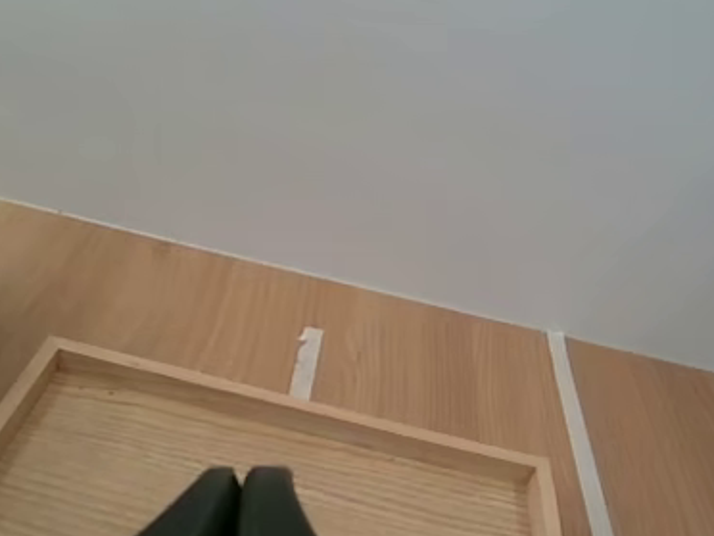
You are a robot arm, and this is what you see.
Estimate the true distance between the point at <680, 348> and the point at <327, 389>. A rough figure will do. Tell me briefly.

Straight line: 260 millimeters.

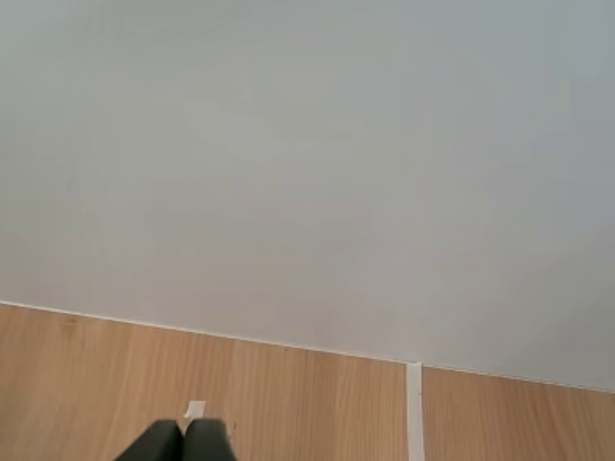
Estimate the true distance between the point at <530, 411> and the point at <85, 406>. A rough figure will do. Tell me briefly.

Straight line: 338 millimeters.

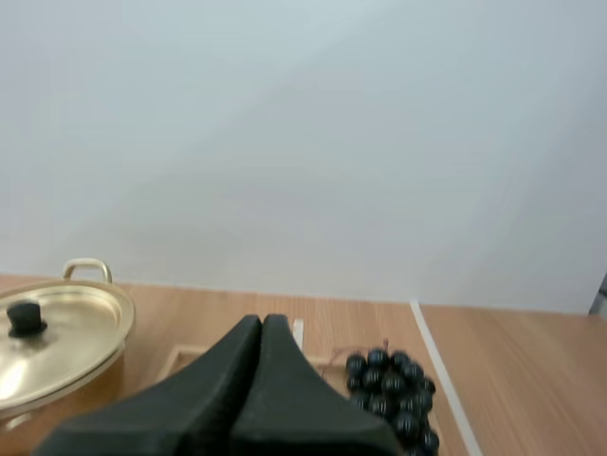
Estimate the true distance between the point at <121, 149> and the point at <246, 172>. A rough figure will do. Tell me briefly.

Straight line: 157 millimeters.

